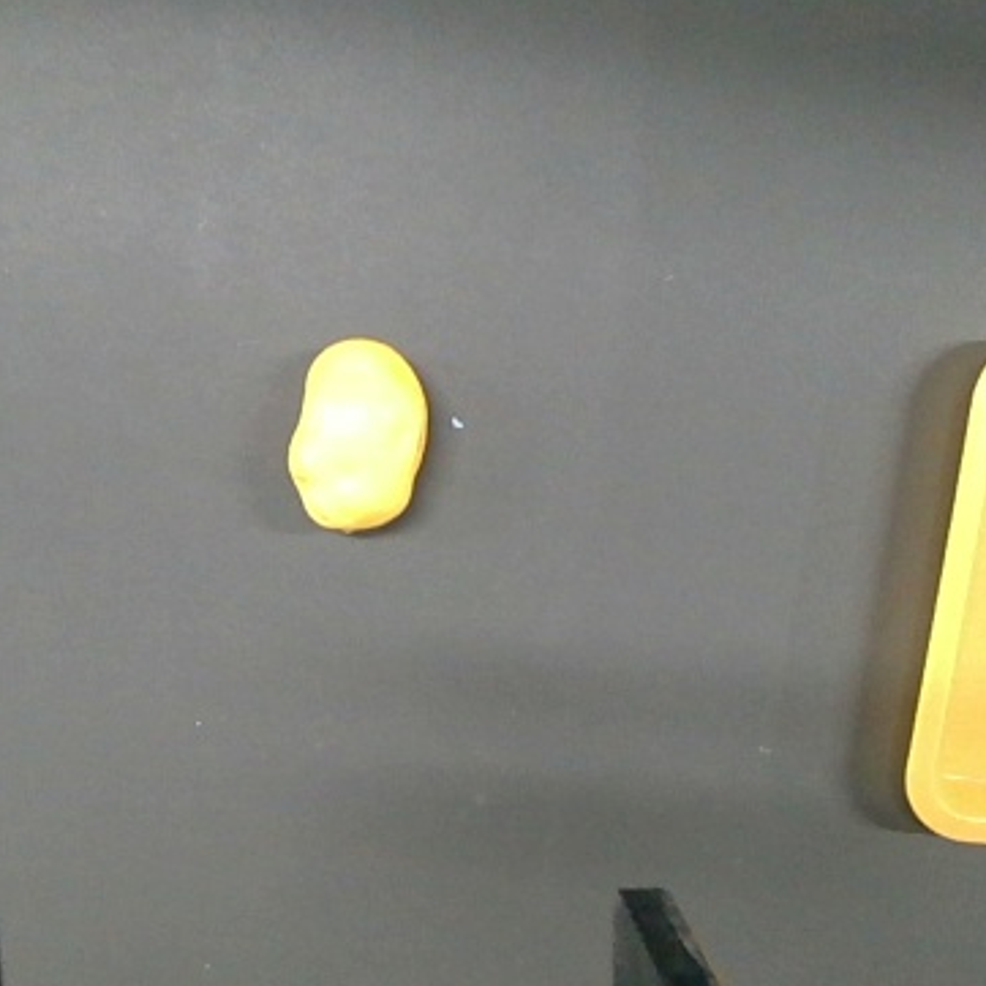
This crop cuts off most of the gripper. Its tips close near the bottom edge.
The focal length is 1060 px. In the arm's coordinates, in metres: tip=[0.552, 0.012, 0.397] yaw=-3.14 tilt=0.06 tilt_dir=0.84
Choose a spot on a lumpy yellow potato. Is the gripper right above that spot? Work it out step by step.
Lumpy yellow potato: at (358, 439)
Spot straight below the gripper: (388, 577)
Error right in the picture ≈ -0.011 m
Error up in the picture ≈ 0.074 m
Picture right, in the arm's axes = (cos(yaw), sin(yaw)) = (cos(-3.14), sin(-3.14)) = (-1.000, -0.002)
Picture up, in the arm's axes = (-sin(yaw), cos(yaw)) = (0.002, -1.000)
Move = error right · picture right + error up · picture up = -0.011 · (-1.000, -0.002) + 0.074 · (0.002, -1.000) = (0.011, -0.074) m
Target = tip + move = (0.552, 0.012) + (0.011, -0.074) = (0.563, -0.062) m
Distance to move = √(0.011² + (-0.074)²) = 0.075 m
Lined up (within 0.02 m)? 0.075 ≥ 0.02, so no
